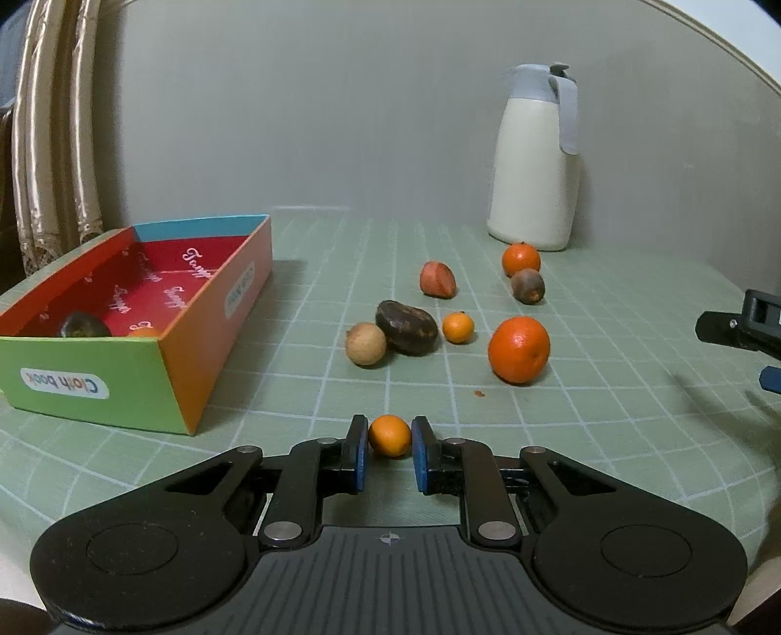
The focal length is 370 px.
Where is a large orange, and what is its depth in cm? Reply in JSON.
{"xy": [519, 347], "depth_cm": 19.9}
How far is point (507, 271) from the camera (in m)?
0.365
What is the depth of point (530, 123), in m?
0.387
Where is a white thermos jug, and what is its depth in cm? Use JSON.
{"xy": [535, 161], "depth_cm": 40.5}
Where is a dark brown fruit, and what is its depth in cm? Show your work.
Pixel: (410, 329)
Endpoints: (375, 319), (436, 338)
Span in the image = sqrt((436 - 375)^2 + (338 - 319)^2) = 64 px
Actual span ≈ 4.1 cm
Depth = focal length * actual span / span in the image = 370 * 4.1 / 64 = 23.7 cm
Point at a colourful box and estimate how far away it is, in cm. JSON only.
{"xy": [191, 279], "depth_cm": 32.5}
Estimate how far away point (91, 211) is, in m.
0.521
